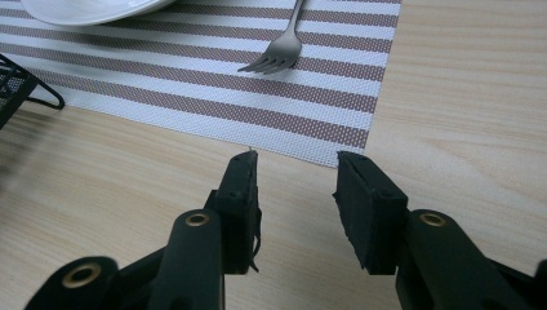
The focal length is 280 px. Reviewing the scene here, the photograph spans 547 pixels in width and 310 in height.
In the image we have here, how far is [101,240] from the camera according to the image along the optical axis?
0.513 ft

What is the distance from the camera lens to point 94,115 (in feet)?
0.66

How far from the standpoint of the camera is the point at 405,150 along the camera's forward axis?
14.5 centimetres

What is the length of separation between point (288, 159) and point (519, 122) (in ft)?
0.39

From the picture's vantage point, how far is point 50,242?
6.39 inches

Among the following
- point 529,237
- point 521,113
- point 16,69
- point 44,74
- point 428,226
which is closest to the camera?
point 428,226

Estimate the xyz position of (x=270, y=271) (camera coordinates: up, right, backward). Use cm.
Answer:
(-5.5, -0.1, -13.2)

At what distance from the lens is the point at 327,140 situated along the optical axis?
0.510 ft

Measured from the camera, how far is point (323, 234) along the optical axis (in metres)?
0.14

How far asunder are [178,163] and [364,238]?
125 mm

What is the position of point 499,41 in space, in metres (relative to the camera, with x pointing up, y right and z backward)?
(0.065, 0.131, -0.161)

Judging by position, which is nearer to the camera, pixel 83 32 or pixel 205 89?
pixel 205 89

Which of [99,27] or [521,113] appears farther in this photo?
[99,27]

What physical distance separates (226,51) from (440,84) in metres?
0.14

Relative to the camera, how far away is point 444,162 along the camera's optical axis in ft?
0.45

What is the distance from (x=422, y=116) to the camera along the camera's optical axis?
0.15 m

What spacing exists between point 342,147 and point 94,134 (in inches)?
6.54

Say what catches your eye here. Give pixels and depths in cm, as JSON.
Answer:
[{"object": "striped placemat", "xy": [195, 71], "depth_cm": 19.9}, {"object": "fork", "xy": [280, 53], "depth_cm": 18.7}]
